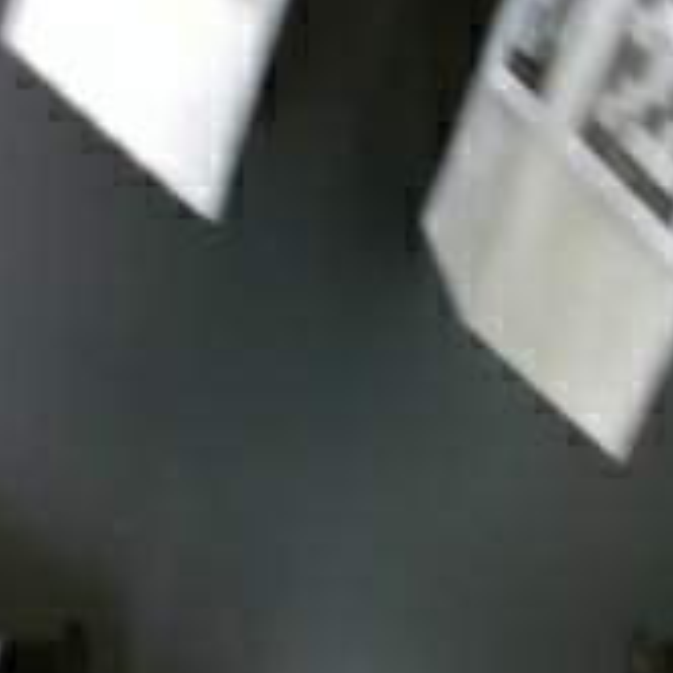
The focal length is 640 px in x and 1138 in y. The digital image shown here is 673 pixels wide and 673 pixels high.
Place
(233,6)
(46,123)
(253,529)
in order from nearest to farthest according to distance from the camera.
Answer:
(233,6) < (46,123) < (253,529)

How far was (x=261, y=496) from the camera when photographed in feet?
0.446

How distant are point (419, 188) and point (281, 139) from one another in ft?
0.088

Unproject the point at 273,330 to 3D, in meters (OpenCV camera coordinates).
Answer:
(-0.013, -0.001, 0.128)

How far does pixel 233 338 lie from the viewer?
0.128 metres

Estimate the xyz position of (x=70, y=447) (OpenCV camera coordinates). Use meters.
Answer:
(-0.054, 0.013, 0.130)

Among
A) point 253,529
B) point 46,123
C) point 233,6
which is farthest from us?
point 253,529

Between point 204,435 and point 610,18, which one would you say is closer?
point 610,18

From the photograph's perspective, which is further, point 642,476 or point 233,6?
point 642,476

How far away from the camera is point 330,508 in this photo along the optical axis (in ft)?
0.453

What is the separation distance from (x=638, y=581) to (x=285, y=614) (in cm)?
8.0

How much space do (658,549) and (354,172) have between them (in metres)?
0.086

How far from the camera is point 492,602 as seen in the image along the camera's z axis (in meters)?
0.147

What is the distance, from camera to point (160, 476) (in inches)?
5.24

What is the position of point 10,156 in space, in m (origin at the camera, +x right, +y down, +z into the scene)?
(-0.060, -0.019, 0.116)

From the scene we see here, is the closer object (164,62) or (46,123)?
(164,62)

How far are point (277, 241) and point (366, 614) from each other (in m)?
0.054

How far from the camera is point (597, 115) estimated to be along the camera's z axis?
92 millimetres

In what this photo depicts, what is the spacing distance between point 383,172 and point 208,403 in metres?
0.044

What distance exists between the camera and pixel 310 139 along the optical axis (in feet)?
0.393

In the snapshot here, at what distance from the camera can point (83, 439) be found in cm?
13.0

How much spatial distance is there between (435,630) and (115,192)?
0.088m

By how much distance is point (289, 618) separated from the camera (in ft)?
0.471
